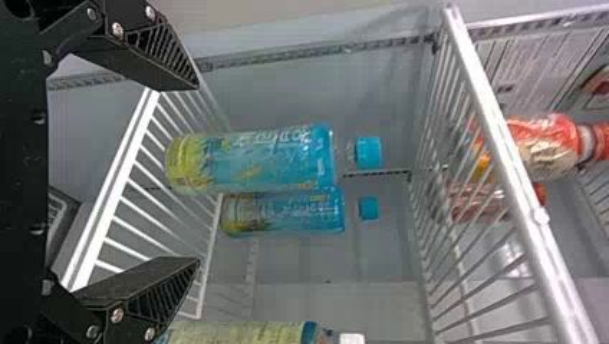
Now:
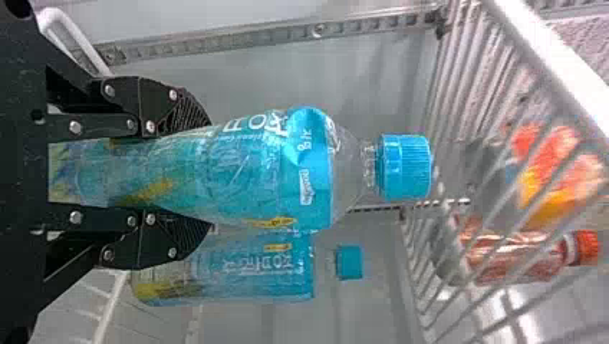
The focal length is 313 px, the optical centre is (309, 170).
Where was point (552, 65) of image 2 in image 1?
[477, 96]
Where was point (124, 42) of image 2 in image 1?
[213, 57]
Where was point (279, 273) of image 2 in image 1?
[322, 214]
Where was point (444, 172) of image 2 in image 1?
[436, 144]
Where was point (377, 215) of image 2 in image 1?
[390, 177]
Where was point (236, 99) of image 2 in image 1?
[287, 93]
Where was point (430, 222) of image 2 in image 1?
[427, 182]
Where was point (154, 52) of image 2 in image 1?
[233, 63]
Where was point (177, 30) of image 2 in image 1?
[251, 49]
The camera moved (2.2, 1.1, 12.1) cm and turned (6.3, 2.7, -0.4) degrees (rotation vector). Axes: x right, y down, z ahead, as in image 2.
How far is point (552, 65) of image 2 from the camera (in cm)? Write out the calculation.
Same point in image 1: (477, 96)
Lens distortion: small
With the camera's turn undone = (477, 96) rotated by (-6.3, -2.7, 0.4) degrees = (456, 134)
Shift in x = 456 − 552 = -96 px
Pixels from centre = 456 − 309 = 147 px
Depth = (focal length × move right − pixels from centre × move ahead) / shift = (313 × 2.2 − 147 × 12.1) / (-96) = (688.6 − 1778.7) / (-96) = -1090.1 / (-96) = 11.4 cm
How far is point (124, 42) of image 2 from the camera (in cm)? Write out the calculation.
Same point in image 1: (213, 57)
Lens distortion: small
With the camera's turn undone = (213, 57) rotated by (-6.3, -2.7, 0.4) degrees = (201, 92)
Shift in x = 201 − 124 = 77 px
Pixels from centre = 201 − 309 = -108 px
Depth = (focal length × move right − pixels from centre × move ahead) / shift = (313 × 2.2 − (-108) × 12.1) / 77 = (688.6 − (-1306.8)) / 77 = 1995.4 / 77 = 25.9 cm
